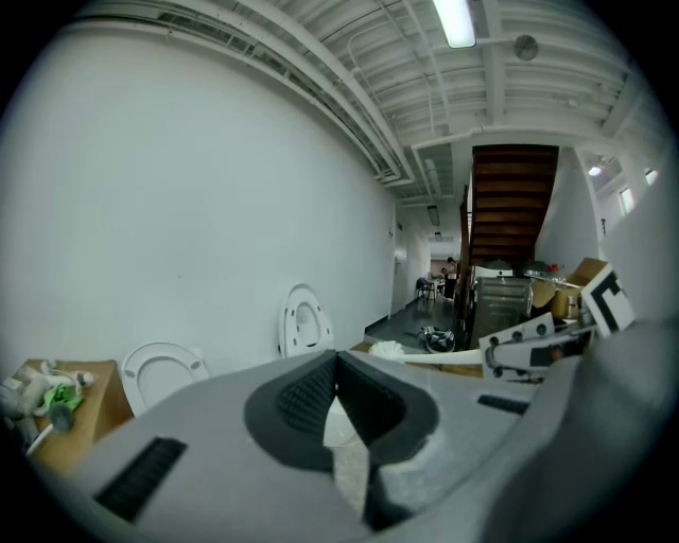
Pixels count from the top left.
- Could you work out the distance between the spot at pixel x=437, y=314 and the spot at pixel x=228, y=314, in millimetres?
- About 3561 millimetres, straight-line.
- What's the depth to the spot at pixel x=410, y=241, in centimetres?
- Depth: 371.6 centimetres.
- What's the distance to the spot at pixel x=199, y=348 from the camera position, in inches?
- About 24.8 inches from the camera.
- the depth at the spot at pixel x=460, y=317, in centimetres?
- Its depth is about 258.8 centimetres.
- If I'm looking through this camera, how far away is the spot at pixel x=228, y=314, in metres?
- It's roughly 0.769 metres from the lens.
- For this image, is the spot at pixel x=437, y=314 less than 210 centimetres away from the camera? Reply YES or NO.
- NO
